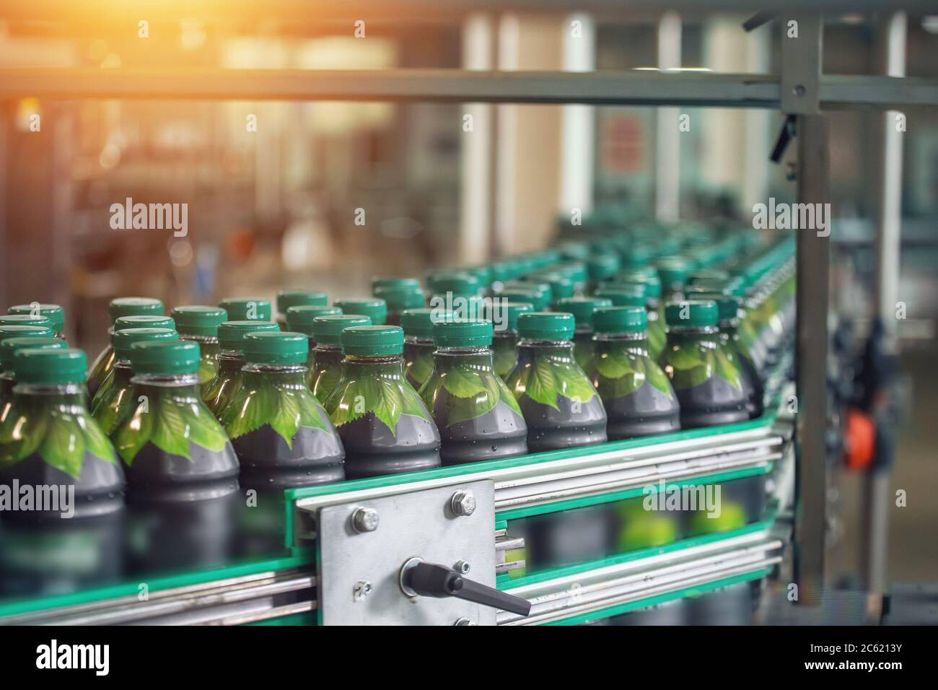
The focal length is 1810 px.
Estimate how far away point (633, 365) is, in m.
1.146
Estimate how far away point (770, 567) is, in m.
1.183
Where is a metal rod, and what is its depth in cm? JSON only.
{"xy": [809, 362], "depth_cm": 118.2}
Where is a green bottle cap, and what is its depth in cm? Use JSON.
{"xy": [50, 366], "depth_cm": 94.4}
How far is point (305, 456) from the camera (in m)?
0.995
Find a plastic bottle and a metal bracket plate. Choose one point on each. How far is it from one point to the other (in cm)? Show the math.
Plastic bottle: at (380, 406), depth: about 102.8 cm
Metal bracket plate: at (396, 543), depth: about 97.8 cm
Gap across the image: about 7.3 cm
Depth gap = 102.8 - 97.8 = 5.0 cm
Total distance = sqrt(gap across the image^2 + depth gap^2) = sqrt(7.3^2 + 5.0^2) = 8.8 cm
